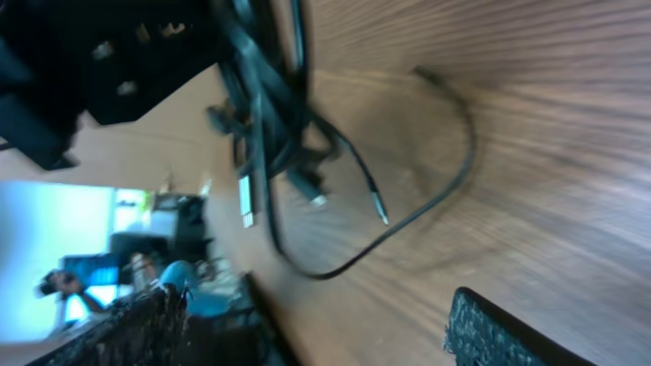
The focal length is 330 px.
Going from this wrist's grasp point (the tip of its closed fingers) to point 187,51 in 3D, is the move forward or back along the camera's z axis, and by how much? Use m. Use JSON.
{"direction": "forward", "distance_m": 0.057}

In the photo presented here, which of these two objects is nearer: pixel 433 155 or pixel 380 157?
pixel 433 155

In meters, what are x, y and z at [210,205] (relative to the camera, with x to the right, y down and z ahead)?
(-0.307, 0.067, 0.897)

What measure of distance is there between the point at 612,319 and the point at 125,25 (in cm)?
26.7

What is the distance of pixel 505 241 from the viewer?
0.715ft

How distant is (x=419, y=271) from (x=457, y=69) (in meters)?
0.167

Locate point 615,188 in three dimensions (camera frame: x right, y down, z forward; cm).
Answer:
(15.4, 0.4, 17.1)

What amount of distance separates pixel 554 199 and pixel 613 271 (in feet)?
0.150

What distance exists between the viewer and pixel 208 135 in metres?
0.915

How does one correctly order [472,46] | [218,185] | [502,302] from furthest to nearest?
1. [218,185]
2. [472,46]
3. [502,302]

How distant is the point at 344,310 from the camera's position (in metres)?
0.358

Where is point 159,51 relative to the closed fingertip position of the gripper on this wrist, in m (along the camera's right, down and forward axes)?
(-0.072, -0.092, 0.050)

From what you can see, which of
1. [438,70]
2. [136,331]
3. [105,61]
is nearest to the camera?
[136,331]

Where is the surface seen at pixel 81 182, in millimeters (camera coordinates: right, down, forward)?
(-591, 3, 802)

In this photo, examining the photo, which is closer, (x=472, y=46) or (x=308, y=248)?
(x=472, y=46)

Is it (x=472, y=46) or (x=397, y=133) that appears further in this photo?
(x=397, y=133)

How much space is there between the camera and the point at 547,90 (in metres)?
0.203

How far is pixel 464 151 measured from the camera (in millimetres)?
249

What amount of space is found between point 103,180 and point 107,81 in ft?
2.700

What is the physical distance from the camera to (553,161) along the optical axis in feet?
0.646

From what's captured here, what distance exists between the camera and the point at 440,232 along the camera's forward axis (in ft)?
0.857

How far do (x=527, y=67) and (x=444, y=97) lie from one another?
2.58 inches

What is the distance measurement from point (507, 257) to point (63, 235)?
4125mm

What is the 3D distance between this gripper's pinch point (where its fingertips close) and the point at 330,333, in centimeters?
31.5

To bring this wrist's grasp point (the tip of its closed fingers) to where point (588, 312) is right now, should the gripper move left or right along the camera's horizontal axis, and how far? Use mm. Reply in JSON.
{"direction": "right", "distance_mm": 144}

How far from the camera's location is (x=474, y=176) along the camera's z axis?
0.241m

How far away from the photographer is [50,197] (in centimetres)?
318.0
